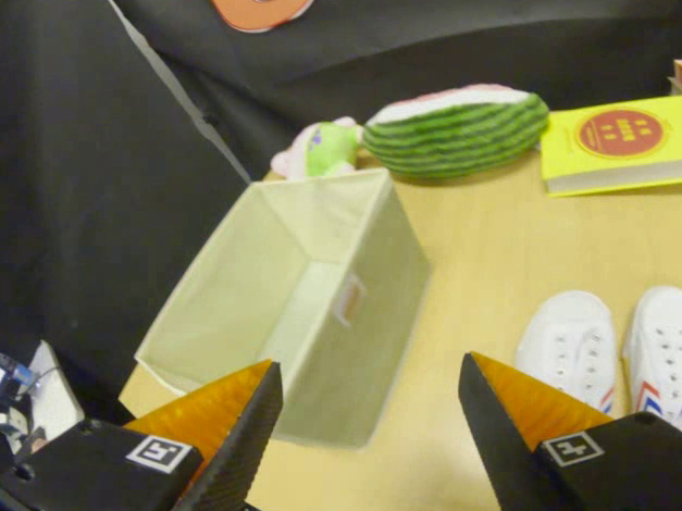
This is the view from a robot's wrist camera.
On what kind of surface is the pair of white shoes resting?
A light wooden tabletop
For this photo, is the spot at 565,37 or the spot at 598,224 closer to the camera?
spot at 598,224
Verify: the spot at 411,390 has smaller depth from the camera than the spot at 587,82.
Yes
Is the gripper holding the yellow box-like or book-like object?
No, the gripper is not holding the yellow object.
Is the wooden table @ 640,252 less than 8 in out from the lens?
No
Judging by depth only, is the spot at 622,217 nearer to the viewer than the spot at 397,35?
Yes
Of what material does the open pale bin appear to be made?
Fabric
